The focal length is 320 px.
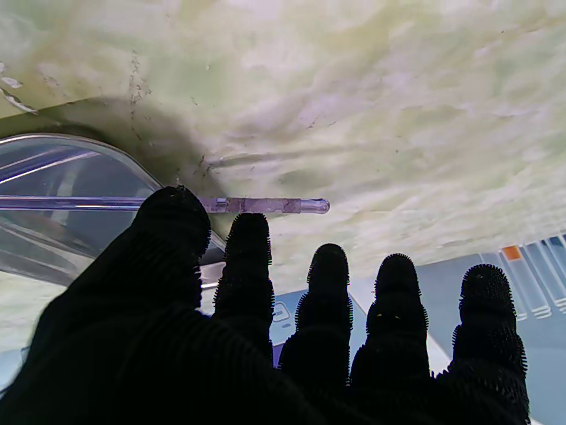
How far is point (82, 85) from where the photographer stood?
105 mm

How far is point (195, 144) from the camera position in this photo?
0.14 m

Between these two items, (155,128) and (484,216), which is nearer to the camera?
(155,128)

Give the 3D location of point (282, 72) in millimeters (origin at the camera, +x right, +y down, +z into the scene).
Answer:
(0, -48, 110)

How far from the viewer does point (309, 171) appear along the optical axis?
172 mm

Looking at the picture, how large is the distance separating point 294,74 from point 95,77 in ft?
0.20

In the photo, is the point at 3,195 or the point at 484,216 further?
the point at 484,216

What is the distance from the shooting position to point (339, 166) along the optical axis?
0.17 meters

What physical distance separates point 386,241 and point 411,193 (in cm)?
9.8

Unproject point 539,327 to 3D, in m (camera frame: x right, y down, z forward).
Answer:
(0.388, 0.174, 0.452)

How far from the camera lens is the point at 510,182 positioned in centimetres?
21.6

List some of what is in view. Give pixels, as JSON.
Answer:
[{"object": "thin clear glass rod", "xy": [258, 204]}]

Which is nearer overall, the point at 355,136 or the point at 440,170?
the point at 355,136

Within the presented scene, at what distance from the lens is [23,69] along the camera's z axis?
9.8 centimetres

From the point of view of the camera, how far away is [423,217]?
0.26m

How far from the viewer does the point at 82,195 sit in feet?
0.48

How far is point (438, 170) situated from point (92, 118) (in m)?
0.17

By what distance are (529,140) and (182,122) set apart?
18.0cm
